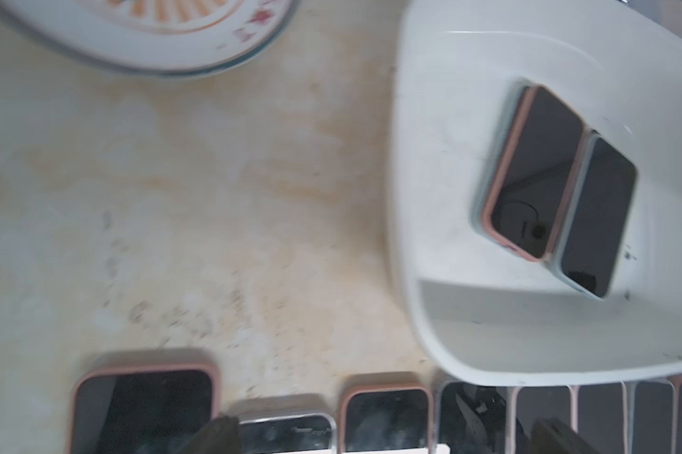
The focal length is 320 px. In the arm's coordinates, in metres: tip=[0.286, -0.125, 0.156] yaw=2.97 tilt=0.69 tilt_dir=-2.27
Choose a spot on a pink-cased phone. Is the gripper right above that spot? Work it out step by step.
Pink-cased phone: pixel (526, 100)
Spot straight below the gripper: (299, 341)
Gap right in the image ≈ 0.198 m
Gap up in the image ≈ 0.195 m
Image right, in the arm's axes = (cos(yaw), sin(yaw)) = (cos(2.97), sin(2.97)) = (-0.985, 0.171)
Image up, in the arm's axes = (-sin(yaw), cos(yaw)) = (-0.171, -0.985)
Move = gap right × image right + gap up × image up = 0.198 × (-0.985, 0.171) + 0.195 × (-0.171, -0.985) = (-0.228, -0.158) m
Target = tip + move = (0.286, -0.125) + (-0.228, -0.158) = (0.058, -0.283) m
Length of the move = √((-0.228)² + (-0.158)²) = 0.277 m
Lined up (within 0.02 m)? 0.277 ≥ 0.02, so no
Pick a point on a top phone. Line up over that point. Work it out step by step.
Top phone: pixel (532, 180)
Spot straight below the gripper: (299, 341)
Gap right in the image ≈ 0.196 m
Gap up in the image ≈ 0.122 m
Image right, in the arm's axes = (cos(yaw), sin(yaw)) = (cos(2.97), sin(2.97)) = (-0.985, 0.171)
Image up, in the arm's axes = (-sin(yaw), cos(yaw)) = (-0.171, -0.985)
Move = gap right × image right + gap up × image up = 0.196 × (-0.985, 0.171) + 0.122 × (-0.171, -0.985) = (-0.214, -0.087) m
Target = tip + move = (0.286, -0.125) + (-0.214, -0.087) = (0.072, -0.212) m
Length of the move = √((-0.214)² + (-0.087)²) = 0.231 m
Lined up already (within 0.02 m)? 0.231 ≥ 0.02, so no
